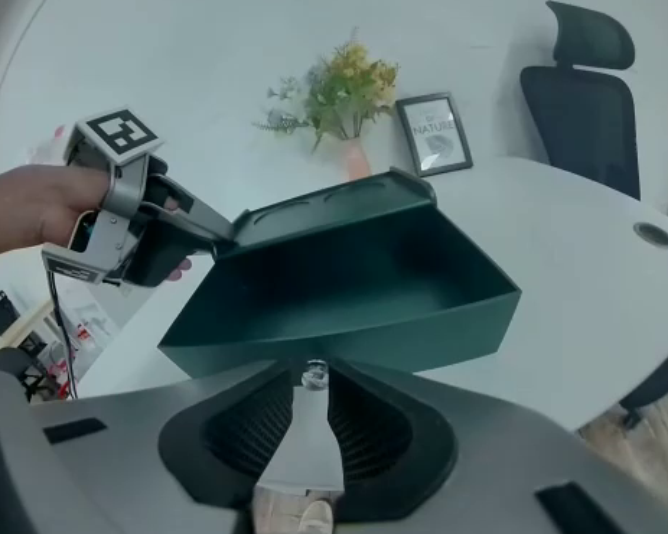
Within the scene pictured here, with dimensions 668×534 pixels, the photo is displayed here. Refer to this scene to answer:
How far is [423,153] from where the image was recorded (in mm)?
479

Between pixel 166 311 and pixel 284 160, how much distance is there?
462mm

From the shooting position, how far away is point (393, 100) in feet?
1.27

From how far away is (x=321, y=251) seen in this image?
221 millimetres

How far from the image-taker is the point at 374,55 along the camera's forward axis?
0.40m

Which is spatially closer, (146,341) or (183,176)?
(146,341)

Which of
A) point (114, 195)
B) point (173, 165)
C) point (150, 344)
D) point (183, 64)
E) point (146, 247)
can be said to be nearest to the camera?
point (114, 195)

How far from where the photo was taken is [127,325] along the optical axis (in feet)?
0.89

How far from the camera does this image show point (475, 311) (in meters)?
0.11

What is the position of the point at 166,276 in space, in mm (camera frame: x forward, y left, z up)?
(191, 175, -12)

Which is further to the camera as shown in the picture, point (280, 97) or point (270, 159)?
point (270, 159)

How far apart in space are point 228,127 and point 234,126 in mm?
18

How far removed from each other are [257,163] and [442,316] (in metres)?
0.60

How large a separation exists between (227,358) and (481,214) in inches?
14.15

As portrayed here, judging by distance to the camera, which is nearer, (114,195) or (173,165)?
(114,195)

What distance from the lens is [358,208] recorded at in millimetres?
226

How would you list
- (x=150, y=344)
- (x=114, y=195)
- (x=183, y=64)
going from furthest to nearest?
(x=183, y=64) → (x=150, y=344) → (x=114, y=195)

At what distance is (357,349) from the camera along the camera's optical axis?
0.13 metres

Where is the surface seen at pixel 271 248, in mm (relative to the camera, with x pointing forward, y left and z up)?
(217, 64, 18)

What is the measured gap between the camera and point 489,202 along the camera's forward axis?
31.4 cm

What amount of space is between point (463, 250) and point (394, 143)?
47.2cm

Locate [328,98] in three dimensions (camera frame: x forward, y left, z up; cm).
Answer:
(33.4, 0.4, 30.5)

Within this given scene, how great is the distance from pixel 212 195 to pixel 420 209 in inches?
24.34
